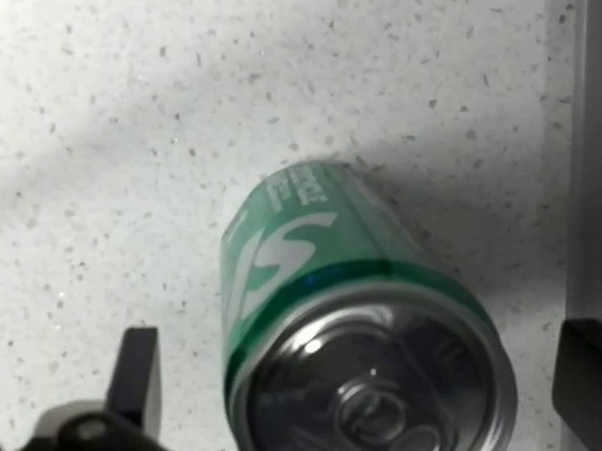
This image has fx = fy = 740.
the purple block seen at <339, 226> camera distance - Purple block not found.
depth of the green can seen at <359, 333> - 137 mm.
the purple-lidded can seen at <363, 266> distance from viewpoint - No purple-lidded can visible.
